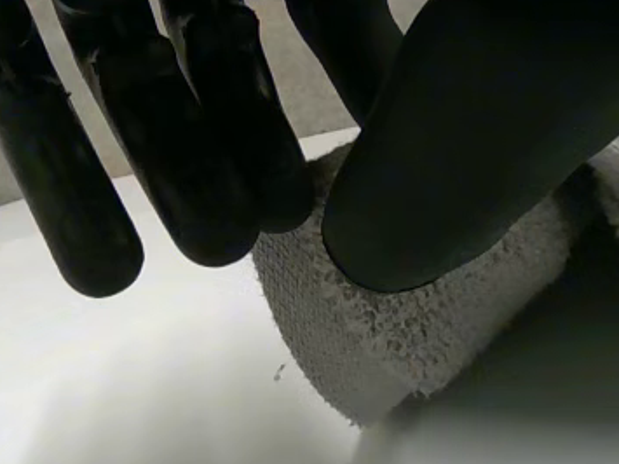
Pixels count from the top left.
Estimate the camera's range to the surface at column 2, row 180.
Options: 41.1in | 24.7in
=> 24.7in
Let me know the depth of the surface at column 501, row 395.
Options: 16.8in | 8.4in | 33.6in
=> 8.4in
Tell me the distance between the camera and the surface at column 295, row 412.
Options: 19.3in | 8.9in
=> 8.9in
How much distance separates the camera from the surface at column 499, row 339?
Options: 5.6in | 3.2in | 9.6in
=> 9.6in
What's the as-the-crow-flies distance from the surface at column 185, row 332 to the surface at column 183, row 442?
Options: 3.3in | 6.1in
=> 3.3in
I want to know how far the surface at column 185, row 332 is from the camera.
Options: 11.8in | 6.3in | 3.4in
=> 11.8in
